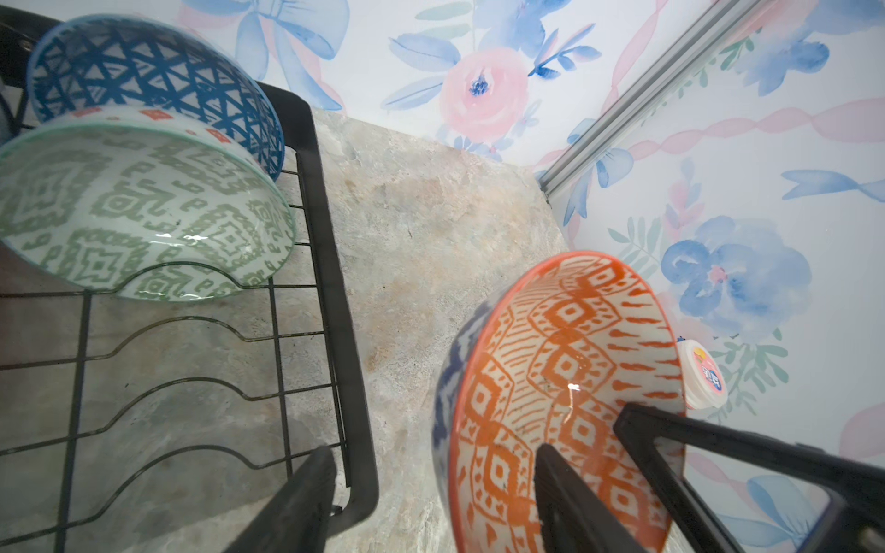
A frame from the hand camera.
Aiming the tool tip at the blue flower bowl located at <103, 60> without moving forward requires 19.1 centimeters left and 11.6 centimeters up.
In the wrist view, the vertical jog that puts the tool tip in line with the white bowl located at <130, 189> is 5.4 centimeters up.
The approach depth from the fingertips to the blue flower bowl located at <103, 60> is about 15.8 centimeters.
